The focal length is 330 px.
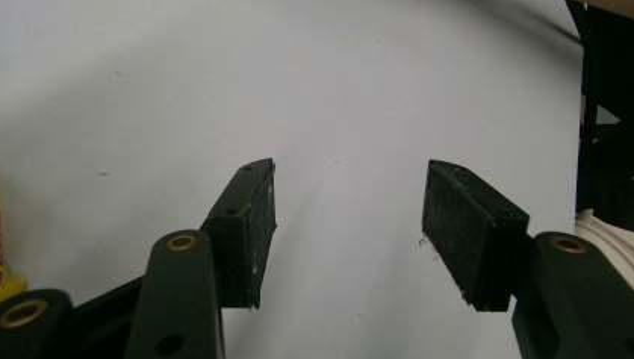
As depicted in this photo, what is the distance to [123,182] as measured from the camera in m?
0.150

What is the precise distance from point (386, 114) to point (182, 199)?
5.26 inches

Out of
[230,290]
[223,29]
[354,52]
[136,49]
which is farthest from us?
[354,52]

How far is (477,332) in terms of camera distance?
0.166 metres

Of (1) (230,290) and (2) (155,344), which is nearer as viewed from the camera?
(2) (155,344)

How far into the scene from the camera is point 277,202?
0.167 m

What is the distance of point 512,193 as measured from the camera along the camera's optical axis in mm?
214

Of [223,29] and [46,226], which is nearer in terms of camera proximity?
[46,226]

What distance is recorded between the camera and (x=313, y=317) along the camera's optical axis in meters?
0.148

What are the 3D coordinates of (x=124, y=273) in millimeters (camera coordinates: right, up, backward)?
(-79, -39, -134)

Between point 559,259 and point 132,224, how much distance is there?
15.1 centimetres

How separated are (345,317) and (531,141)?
0.194m

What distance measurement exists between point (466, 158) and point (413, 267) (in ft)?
0.291

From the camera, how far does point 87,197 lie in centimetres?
14.3

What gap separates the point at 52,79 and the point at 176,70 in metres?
0.058

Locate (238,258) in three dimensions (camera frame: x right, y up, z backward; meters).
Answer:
(-0.018, -0.018, -0.075)

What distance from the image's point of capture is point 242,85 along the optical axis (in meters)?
0.191

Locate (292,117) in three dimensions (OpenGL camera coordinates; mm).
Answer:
(-14, 36, -192)

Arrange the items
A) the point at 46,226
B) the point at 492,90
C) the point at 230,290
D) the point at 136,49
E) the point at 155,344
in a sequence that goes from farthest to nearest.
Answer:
the point at 492,90, the point at 136,49, the point at 46,226, the point at 230,290, the point at 155,344

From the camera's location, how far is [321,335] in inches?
5.73

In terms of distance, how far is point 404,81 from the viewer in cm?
23.1

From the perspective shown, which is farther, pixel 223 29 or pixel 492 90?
pixel 492 90

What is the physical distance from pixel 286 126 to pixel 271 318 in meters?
0.101
